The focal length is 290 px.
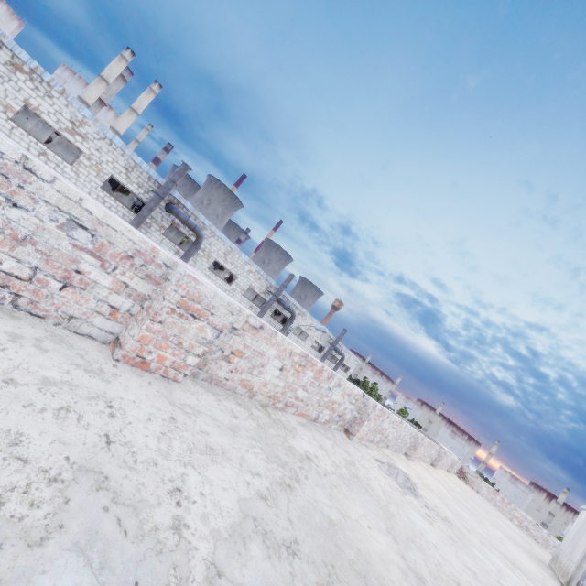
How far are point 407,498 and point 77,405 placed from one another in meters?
4.85

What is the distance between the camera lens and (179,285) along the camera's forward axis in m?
2.11

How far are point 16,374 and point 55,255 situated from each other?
75 centimetres

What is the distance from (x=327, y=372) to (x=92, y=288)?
3106 mm

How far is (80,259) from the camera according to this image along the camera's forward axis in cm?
185

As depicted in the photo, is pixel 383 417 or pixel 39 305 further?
pixel 383 417

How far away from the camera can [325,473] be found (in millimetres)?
2977

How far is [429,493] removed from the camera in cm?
618

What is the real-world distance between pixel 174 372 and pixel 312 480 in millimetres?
1557

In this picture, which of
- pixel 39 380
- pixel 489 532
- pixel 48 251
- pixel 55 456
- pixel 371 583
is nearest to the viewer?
pixel 55 456

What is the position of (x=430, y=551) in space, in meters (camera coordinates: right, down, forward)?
(1.47, 2.76, 3.13)

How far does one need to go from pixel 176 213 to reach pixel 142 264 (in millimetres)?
19623

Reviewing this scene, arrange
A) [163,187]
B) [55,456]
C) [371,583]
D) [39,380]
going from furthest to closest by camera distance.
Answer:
[163,187], [371,583], [39,380], [55,456]

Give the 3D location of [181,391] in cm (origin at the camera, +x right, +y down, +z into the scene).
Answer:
(-90, 79, 236)

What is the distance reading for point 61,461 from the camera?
1145mm

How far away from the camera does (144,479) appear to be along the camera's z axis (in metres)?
1.34

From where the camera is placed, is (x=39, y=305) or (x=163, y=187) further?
(x=163, y=187)

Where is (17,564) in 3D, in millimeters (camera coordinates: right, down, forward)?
(-750, 740, 799)

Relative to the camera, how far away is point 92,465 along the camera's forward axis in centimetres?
122

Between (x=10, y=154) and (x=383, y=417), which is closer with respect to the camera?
(x=10, y=154)

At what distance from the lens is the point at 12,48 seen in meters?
13.4

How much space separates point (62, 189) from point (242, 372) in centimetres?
220

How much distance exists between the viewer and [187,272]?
2.12m
